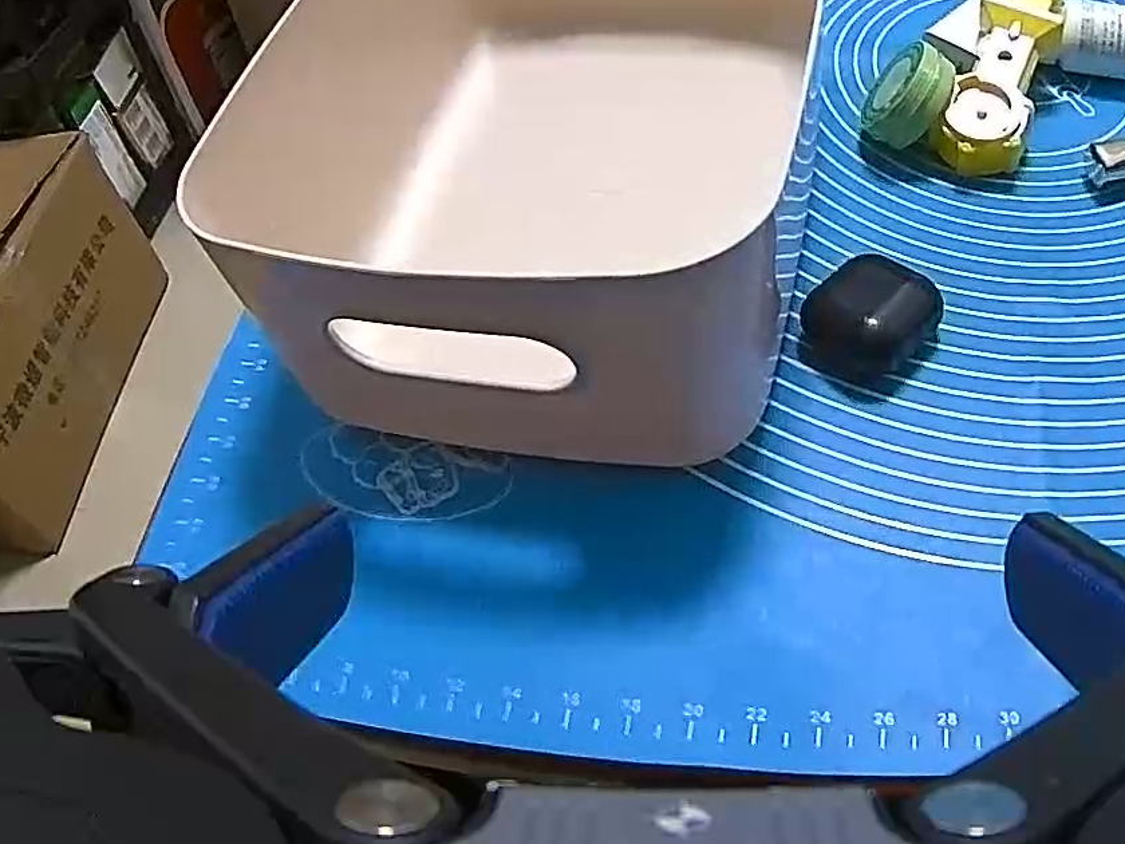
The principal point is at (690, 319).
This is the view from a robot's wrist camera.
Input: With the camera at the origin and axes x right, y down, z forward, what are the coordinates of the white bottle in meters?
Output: (0.197, -0.118, 0.446)
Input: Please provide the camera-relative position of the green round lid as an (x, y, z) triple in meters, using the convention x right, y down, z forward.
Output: (0.091, -0.081, 0.411)
